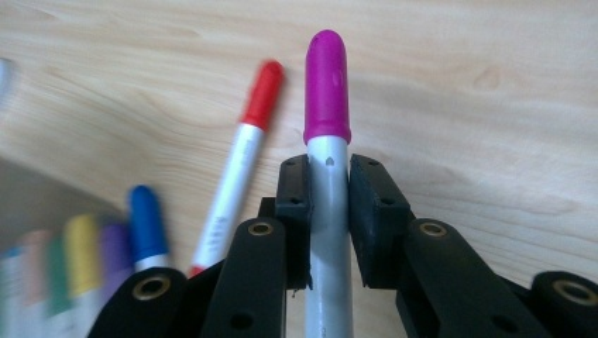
Q: If someone said the magenta cap at (x=326, y=95) is farther from the camera than the red cap at (x=264, y=90), would they be right or wrong?
A: wrong
Q: A laser rangefinder at the camera fires one pulse that strikes both the red cap at (x=264, y=90) and the magenta cap at (x=326, y=95). Does the reflection off the red cap at (x=264, y=90) come back earlier?
A: no
